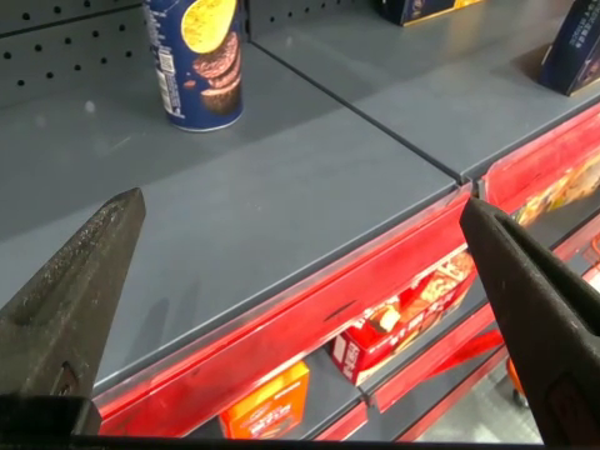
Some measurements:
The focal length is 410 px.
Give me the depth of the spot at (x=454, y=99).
Around 340 millimeters.
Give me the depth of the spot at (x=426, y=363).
Around 671 millimeters.
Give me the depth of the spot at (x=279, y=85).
Around 335 millimeters.
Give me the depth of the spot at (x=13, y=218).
Around 231 millimeters.
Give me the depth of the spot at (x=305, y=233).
Around 237 millimeters.
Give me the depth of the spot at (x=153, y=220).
Around 236 millimeters.
